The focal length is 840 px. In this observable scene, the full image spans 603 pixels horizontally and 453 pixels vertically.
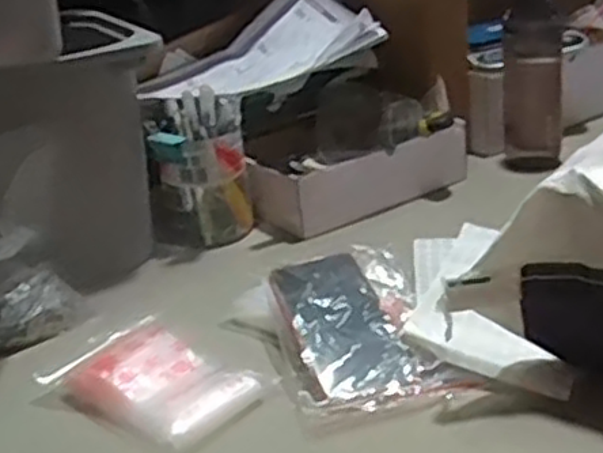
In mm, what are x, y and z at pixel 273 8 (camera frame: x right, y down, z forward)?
(-34, -270, 1047)

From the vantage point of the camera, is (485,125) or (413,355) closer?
(413,355)

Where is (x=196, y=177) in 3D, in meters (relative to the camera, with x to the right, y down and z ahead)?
(-0.105, -0.049, 0.846)

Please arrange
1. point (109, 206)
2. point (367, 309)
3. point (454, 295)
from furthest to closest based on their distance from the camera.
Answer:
1. point (109, 206)
2. point (367, 309)
3. point (454, 295)

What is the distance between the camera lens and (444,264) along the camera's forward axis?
749mm

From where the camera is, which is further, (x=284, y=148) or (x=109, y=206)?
(x=284, y=148)

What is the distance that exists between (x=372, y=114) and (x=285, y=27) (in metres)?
0.164

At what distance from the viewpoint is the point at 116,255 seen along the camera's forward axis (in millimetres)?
836

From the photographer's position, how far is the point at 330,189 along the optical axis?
0.877 meters

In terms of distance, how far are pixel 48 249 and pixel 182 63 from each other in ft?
1.254

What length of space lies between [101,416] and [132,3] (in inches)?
28.90

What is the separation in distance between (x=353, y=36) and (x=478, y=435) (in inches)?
20.00

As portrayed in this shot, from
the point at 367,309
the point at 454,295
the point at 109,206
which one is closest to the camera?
the point at 454,295

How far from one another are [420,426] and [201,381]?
0.159 metres

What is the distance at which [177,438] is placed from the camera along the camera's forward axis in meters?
0.570

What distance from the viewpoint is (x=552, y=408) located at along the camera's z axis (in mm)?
575

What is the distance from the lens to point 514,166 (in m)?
1.008

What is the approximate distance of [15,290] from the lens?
724 millimetres

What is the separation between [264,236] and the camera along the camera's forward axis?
34.72 inches

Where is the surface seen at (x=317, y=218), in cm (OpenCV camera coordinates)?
(1.6, -0.8, 86.7)

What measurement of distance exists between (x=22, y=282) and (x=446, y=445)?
394mm

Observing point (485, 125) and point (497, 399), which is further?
point (485, 125)

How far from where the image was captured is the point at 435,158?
3.074 ft
